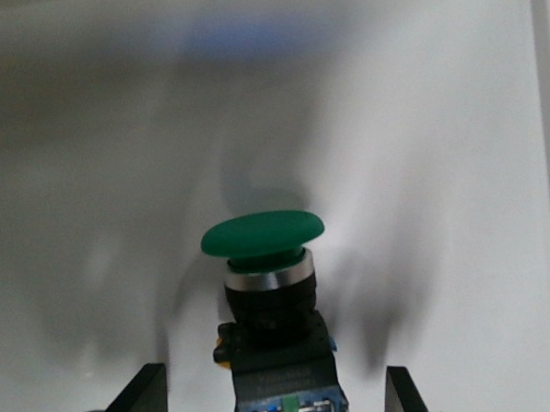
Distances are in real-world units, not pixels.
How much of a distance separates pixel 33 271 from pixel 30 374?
1.59 inches

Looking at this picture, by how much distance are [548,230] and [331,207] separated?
0.09 meters

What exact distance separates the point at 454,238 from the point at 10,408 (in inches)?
7.27

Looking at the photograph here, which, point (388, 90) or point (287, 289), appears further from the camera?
point (388, 90)

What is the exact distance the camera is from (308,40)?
6.15 inches

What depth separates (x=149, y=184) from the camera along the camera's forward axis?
160 millimetres

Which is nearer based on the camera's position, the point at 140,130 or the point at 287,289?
the point at 287,289

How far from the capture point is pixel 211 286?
16.3 centimetres

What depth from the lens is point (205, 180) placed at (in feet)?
0.53

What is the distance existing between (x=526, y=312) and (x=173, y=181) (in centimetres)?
15.2

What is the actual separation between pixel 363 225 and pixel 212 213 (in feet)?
0.19

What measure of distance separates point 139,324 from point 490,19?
176 mm

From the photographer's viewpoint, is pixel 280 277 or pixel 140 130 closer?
pixel 280 277

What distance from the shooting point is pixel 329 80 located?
0.517 feet

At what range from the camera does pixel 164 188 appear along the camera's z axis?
0.525 feet

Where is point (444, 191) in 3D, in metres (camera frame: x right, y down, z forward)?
(0.067, -0.006, 0.162)

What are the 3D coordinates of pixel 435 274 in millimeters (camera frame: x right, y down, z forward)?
(65, 28, 165)

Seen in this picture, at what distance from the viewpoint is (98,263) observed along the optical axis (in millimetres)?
162

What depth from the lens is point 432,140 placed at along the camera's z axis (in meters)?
0.16

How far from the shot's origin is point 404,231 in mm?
163

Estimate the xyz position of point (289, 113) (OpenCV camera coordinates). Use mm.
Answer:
(5, -34, 159)
